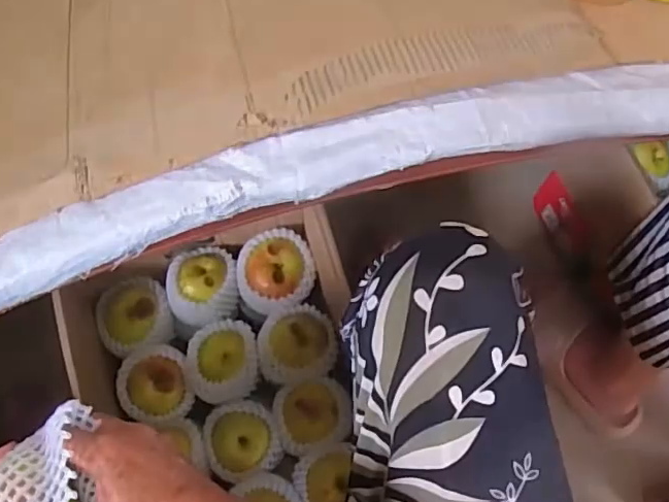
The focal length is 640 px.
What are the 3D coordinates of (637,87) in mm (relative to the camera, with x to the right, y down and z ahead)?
(226, -139, 449)

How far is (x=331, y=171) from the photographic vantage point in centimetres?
42.1

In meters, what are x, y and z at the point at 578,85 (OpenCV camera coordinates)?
(0.174, -0.131, 0.444)

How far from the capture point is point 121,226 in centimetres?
40.5

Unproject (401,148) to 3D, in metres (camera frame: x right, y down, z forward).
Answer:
(0.042, -0.069, 0.423)

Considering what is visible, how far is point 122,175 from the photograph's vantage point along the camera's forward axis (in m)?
0.407

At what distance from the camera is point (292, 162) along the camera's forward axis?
16.57 inches

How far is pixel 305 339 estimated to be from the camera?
0.619 metres

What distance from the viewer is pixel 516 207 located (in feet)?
2.811

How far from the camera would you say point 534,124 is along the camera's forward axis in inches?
17.12

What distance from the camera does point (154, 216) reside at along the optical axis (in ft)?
1.348

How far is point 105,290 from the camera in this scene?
25.77 inches
